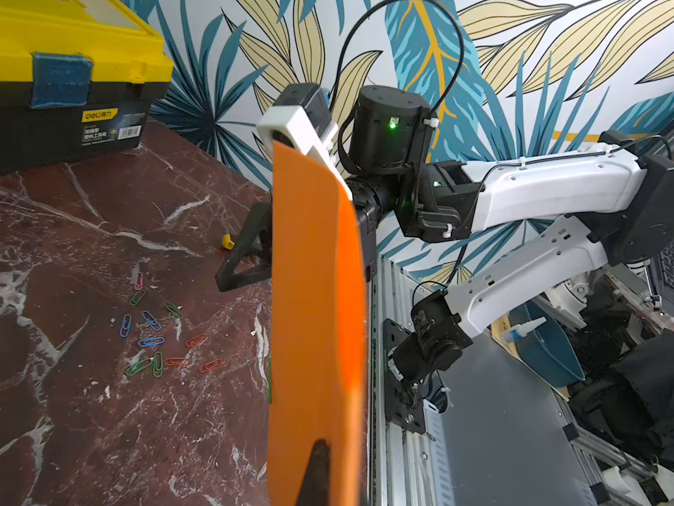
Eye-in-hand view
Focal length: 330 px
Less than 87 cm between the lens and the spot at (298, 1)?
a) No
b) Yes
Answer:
b)
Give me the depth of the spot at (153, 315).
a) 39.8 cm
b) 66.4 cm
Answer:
a)
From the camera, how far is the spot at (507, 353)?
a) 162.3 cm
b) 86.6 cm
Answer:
b)
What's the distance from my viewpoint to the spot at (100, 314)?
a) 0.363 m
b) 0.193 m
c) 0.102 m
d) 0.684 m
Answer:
a)
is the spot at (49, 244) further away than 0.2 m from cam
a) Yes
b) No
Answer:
a)
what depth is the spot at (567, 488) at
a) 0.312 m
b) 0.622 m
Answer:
b)
